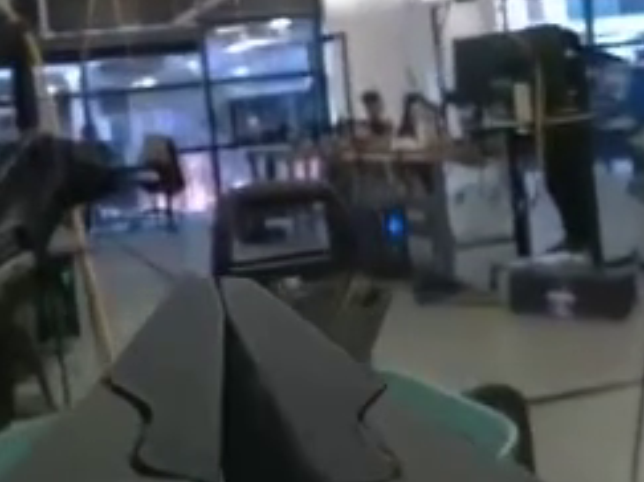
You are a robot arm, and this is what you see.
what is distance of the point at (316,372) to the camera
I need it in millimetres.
approx. 80 millimetres
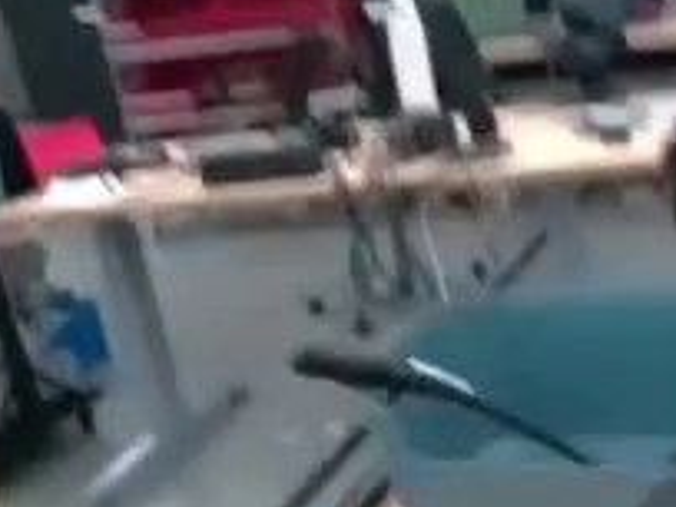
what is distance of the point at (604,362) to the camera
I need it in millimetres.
approx. 745 millimetres
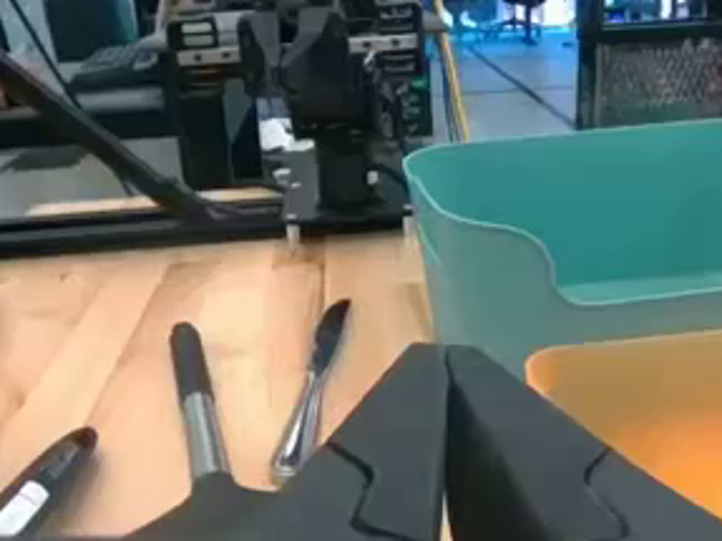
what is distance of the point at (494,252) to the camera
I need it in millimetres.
approx. 389 millimetres
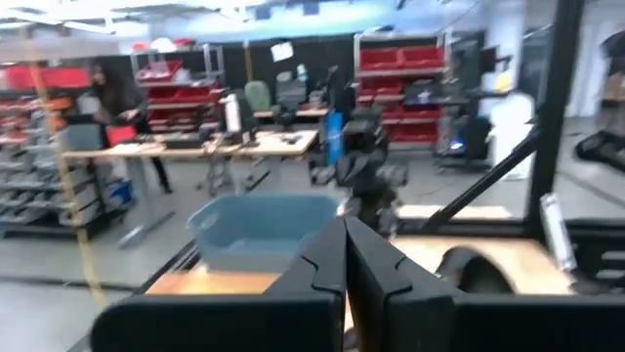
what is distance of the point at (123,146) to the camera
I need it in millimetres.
approx. 2532 millimetres
